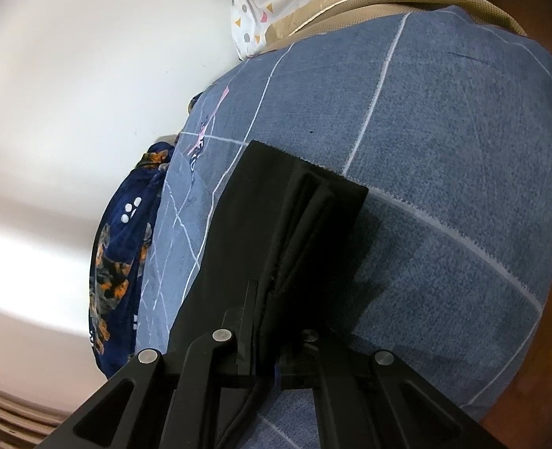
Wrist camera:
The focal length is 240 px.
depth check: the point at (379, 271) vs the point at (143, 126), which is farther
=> the point at (143, 126)
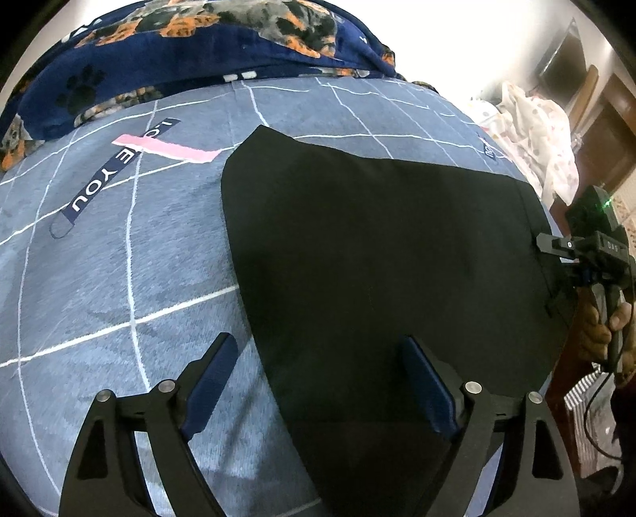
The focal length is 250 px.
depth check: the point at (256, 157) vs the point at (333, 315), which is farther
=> the point at (256, 157)
